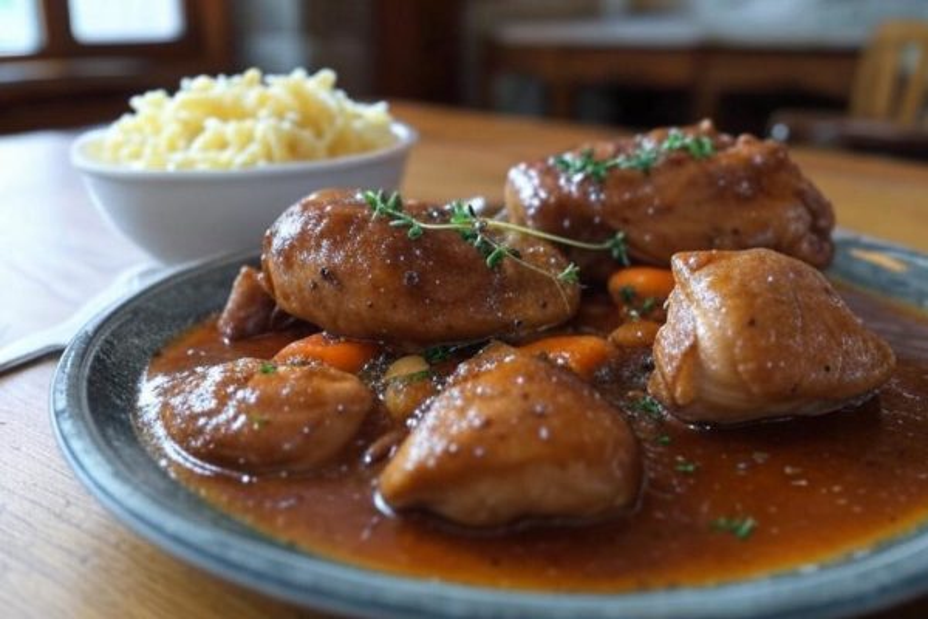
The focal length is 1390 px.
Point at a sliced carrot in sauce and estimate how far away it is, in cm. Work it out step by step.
Pixel: (328, 352)
Endpoints: (274, 355), (376, 353)
Span in pixels = sqrt((376 - 274)^2 + (355 - 353)^2) = 102 px
Physical span: about 3.0 cm
Depth = focal length * physical span / span in pixels = 1390 * 3.0 / 102 = 40.9 cm
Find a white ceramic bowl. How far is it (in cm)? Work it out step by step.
Pixel: (223, 197)
Endpoints: (99, 209), (402, 169)
Span in pixels = sqrt((402 - 99)^2 + (209 - 169)^2) = 306 px
Physical span: about 10.9 cm
Depth = focal length * physical span / span in pixels = 1390 * 10.9 / 306 = 49.5 cm
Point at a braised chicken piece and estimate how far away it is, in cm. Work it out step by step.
Pixel: (673, 198)
Endpoints: (506, 189), (831, 208)
Span in pixels = sqrt((831 - 506)^2 + (208 - 189)^2) = 326 px
Physical span: about 10.6 cm
Depth = focal length * physical span / span in pixels = 1390 * 10.6 / 326 = 45.2 cm
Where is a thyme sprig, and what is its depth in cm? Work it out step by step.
Pixel: (481, 234)
Endpoints: (367, 203), (627, 262)
Span in pixels = sqrt((627 - 367)^2 + (262 - 203)^2) = 267 px
Physical span: about 7.9 cm
Depth = focal length * physical span / span in pixels = 1390 * 7.9 / 267 = 41.1 cm
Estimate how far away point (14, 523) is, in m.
0.35
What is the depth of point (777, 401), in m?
0.37
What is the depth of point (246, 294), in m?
0.43
